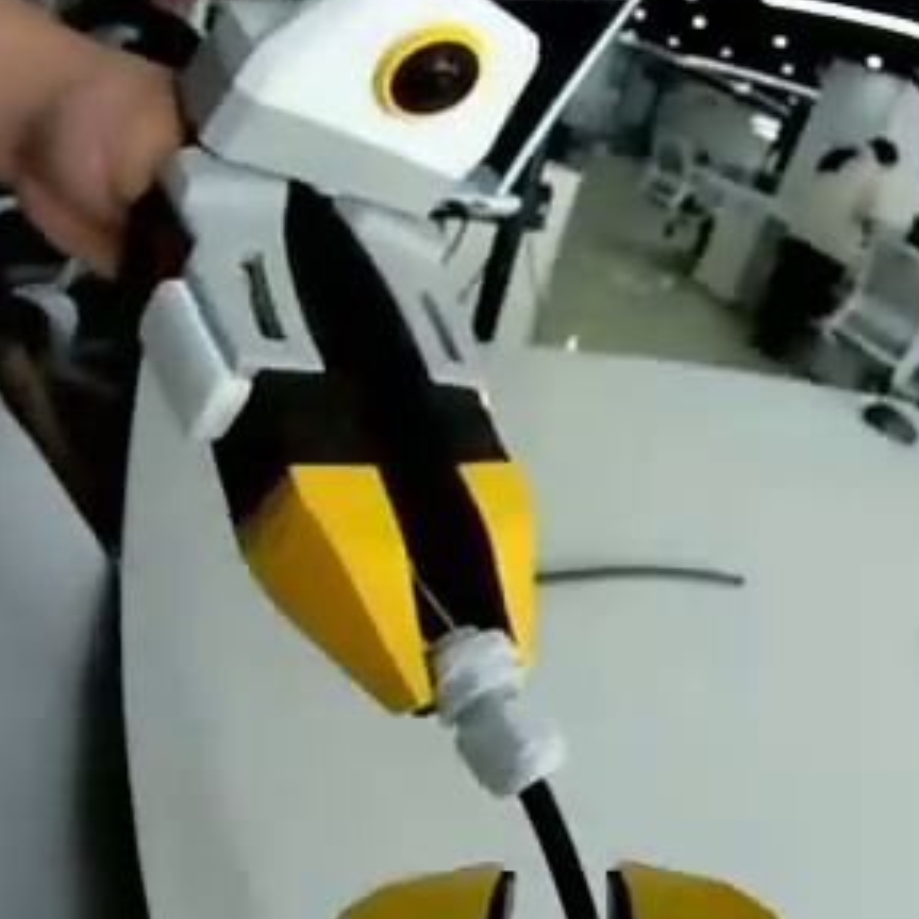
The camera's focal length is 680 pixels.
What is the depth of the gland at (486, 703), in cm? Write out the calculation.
Real span ≈ 3.1 cm
Opposite edges: (449, 632), (528, 785)
Span in pixels = √((528 - 449)² + (785 - 632)²) = 172 px
Distance from the camera = focal length · real span / span in pixels = 680 · 3.1 / 172 = 12.3 cm
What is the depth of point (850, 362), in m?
2.612
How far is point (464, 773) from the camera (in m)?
0.301
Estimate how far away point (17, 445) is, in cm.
25.6
